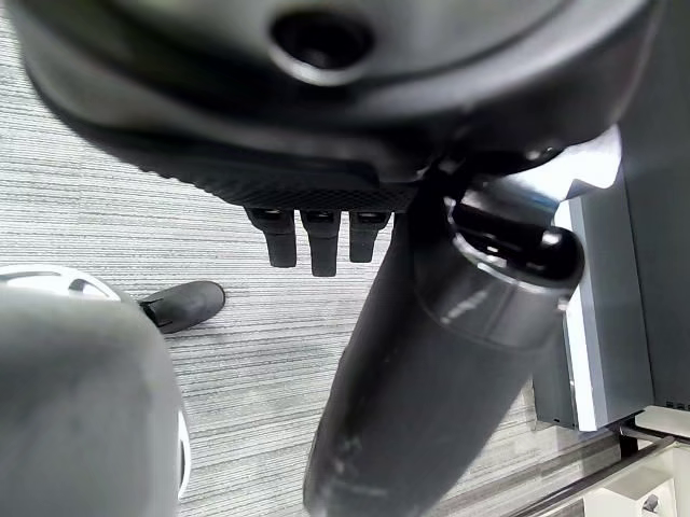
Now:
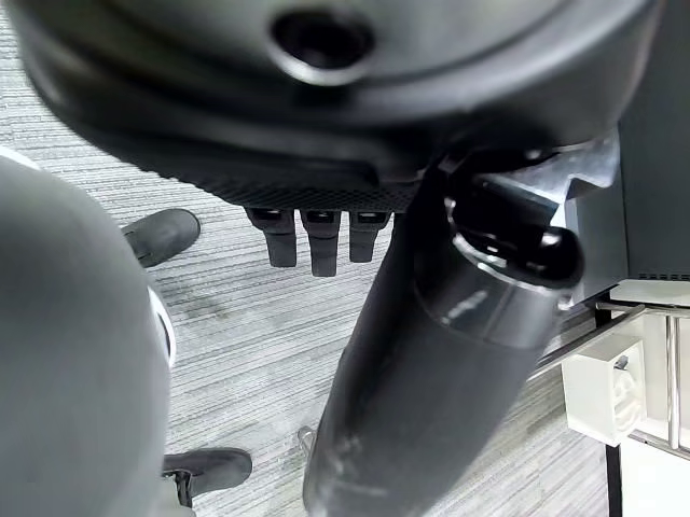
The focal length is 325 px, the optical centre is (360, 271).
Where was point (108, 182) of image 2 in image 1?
[152, 250]
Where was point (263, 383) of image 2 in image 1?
[250, 476]
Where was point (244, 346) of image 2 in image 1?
[239, 429]
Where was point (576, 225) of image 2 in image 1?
[596, 343]
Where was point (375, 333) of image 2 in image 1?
on the gripper
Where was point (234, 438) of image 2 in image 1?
out of view
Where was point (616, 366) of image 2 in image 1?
[644, 507]
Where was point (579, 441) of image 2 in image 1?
out of view
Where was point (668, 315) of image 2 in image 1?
out of view
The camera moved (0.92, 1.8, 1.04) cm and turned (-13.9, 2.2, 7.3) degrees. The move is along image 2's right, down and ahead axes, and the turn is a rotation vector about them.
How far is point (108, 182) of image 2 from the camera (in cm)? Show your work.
In image 1: (152, 250)
Lens distortion: small
Without the rotation = (152, 250) rotated by (13.9, -2.2, -7.3) degrees = (120, 196)
Parallax in y = 196 - 182 = 14 px
Pixels from centre = 196 - 271 = -75 px
Depth = (focal length * move down - pixels from centre * move ahead) / parallax = (325 * 1.8 - (-75) * 1.04) / 14 = (585 - (-78)) / 14 = 663 / 14 = 47.4 cm
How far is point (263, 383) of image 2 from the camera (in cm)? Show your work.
In image 1: (250, 476)
Lens distortion: small
Without the rotation = (250, 476) rotated by (13.9, -2.2, -7.3) degrees = (269, 392)
Parallax in y = 392 - 383 = 9 px, too small to triangulate
Estimated depth ≈ 59.7 cm
